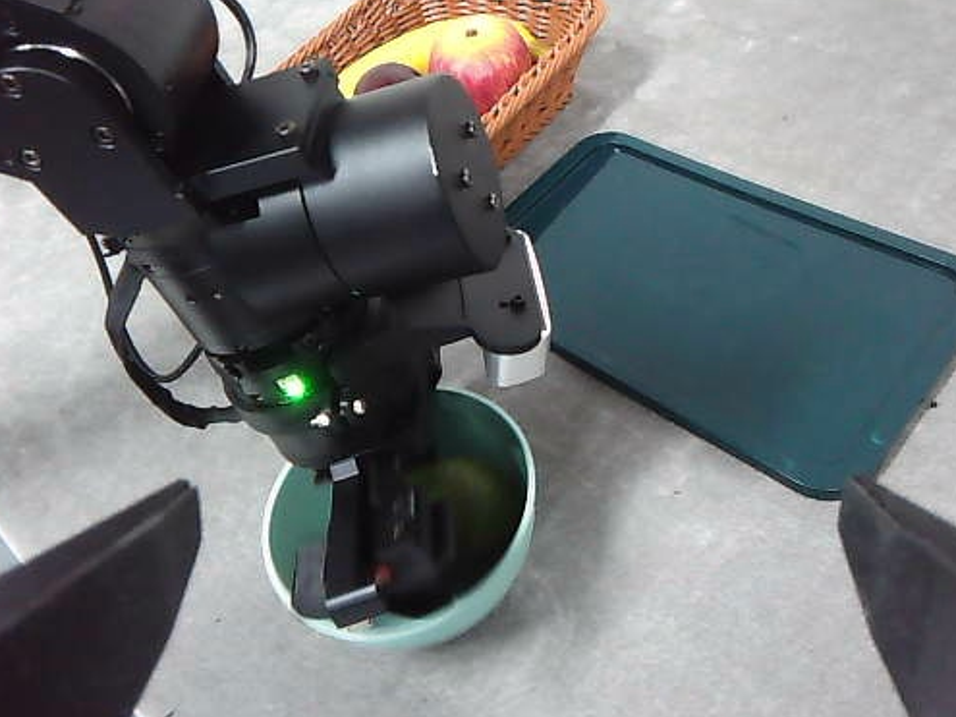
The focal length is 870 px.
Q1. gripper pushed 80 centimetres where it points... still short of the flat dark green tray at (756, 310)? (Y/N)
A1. N

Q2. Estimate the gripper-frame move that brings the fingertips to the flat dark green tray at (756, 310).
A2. right: 12.7 centimetres, down: 10.4 centimetres, forward: 33.0 centimetres

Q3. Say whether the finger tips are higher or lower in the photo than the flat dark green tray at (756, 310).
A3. lower

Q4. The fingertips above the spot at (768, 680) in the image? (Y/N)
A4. Y

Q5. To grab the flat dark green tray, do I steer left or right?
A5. right

